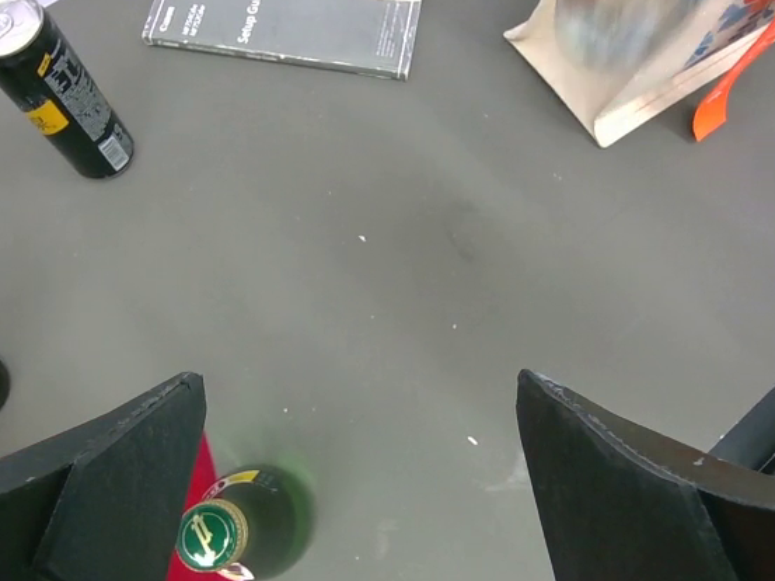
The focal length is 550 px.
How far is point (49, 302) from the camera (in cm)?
44.6
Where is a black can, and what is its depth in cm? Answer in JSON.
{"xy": [13, 38], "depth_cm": 34.7}
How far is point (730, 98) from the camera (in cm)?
50.6
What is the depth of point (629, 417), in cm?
41.7
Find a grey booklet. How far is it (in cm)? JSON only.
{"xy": [352, 24], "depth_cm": 52.3}
